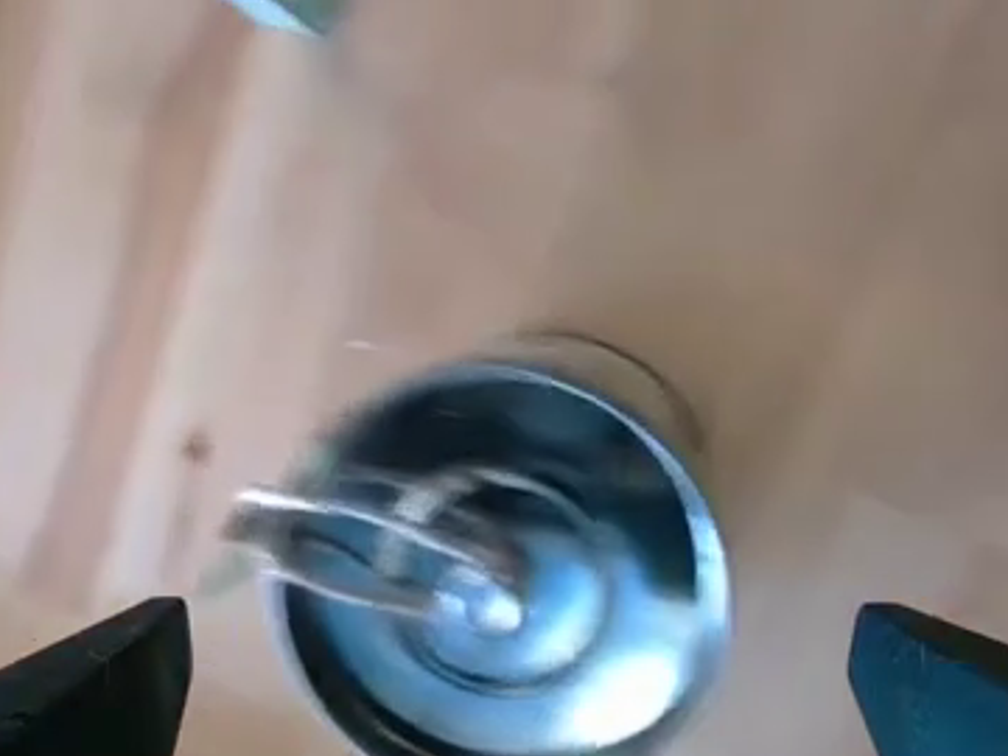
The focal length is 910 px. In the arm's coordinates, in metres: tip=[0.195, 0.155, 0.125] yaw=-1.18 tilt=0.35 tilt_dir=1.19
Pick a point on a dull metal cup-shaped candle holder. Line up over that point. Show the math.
Dull metal cup-shaped candle holder: at (508, 575)
Spot straight below the gripper: (573, 591)
Error right in the picture ≈ -0.010 m
Error up in the picture ≈ 0.003 m
Picture right, in the arm's axes = (cos(yaw), sin(yaw)) = (cos(-1.18), sin(-1.18)) = (0.381, -0.925)
Picture up, in the arm's axes = (-sin(yaw), cos(yaw)) = (0.925, 0.381)
Move = error right × picture right + error up × picture up = -0.010 × (0.381, -0.925) + 0.003 × (0.925, 0.381) = (-0.001, 0.010) m
Target = tip + move = (0.195, 0.155) + (-0.001, 0.010) = (0.194, 0.165) m
Length of the move = √((-0.001)² + 0.010²) = 0.010 m
Lined up before the move (within 0.02 m)? 0.010 < 0.02, so yes
